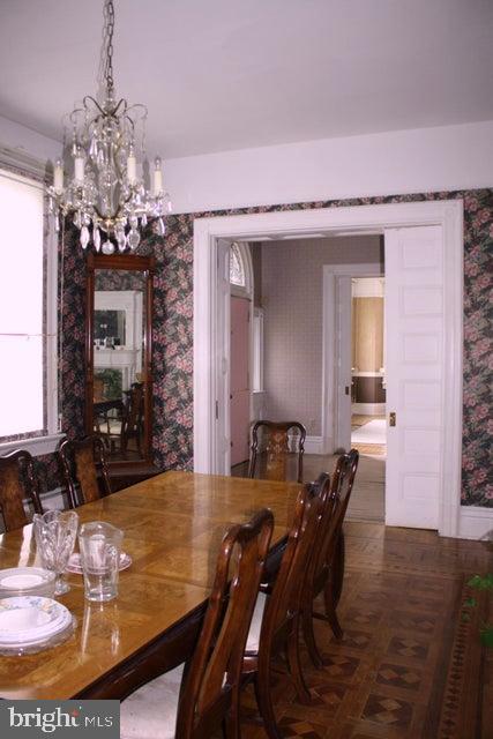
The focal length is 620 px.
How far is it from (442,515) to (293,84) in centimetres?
325

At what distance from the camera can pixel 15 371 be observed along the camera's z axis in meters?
4.50

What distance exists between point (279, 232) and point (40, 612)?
4.01 m

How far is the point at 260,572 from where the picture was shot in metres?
1.68

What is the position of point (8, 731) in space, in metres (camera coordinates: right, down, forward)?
(-0.49, 0.75, 1.29)

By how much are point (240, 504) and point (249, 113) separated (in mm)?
2801

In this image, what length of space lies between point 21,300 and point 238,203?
6.31 ft

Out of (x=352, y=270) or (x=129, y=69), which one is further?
(x=352, y=270)

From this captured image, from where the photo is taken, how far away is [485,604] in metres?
3.49

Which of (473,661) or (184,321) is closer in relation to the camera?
(473,661)

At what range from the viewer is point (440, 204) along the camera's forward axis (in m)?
4.65

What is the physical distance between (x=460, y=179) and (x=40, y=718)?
14.4ft

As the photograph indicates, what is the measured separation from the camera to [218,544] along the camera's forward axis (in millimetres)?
2291

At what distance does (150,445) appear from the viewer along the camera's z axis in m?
5.42

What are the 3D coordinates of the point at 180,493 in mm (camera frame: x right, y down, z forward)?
(-330, 622, 3109)

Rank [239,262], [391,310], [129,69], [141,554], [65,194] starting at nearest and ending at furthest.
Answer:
[141,554], [65,194], [129,69], [391,310], [239,262]

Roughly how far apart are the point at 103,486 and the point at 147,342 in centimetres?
195

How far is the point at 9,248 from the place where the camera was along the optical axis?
441 cm

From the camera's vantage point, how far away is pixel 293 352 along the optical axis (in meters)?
8.70

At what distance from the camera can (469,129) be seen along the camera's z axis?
455 centimetres

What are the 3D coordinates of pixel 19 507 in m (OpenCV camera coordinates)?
(-1.00, 0.61, 2.73)

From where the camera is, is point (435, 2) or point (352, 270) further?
point (352, 270)

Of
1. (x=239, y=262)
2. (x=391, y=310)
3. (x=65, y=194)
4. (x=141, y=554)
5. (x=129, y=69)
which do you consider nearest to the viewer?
(x=141, y=554)
